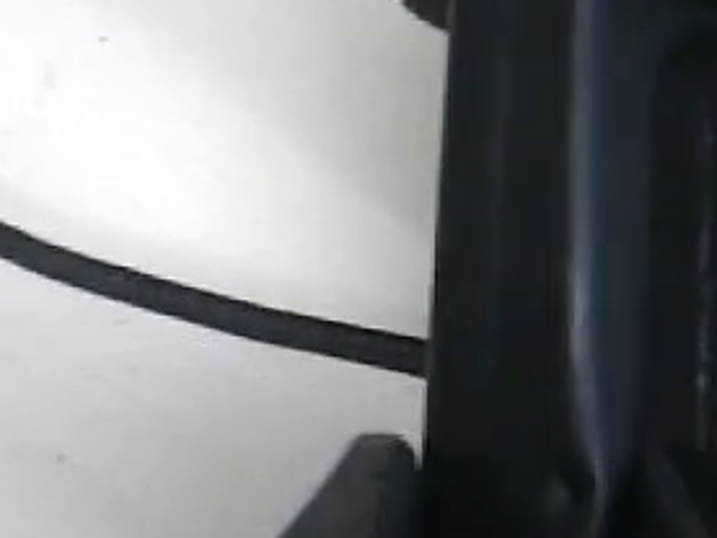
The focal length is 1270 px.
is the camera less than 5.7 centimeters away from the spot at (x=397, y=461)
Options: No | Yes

No

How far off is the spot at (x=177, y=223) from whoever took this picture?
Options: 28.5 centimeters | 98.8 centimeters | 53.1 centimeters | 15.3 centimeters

28.5 centimeters

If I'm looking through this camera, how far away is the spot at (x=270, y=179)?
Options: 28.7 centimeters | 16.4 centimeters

28.7 centimeters

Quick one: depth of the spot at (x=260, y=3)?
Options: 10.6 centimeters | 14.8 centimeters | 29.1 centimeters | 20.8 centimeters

29.1 centimeters

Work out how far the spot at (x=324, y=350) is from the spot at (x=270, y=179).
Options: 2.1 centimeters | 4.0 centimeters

4.0 centimeters

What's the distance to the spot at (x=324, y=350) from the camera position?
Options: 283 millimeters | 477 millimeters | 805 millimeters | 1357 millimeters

283 millimeters

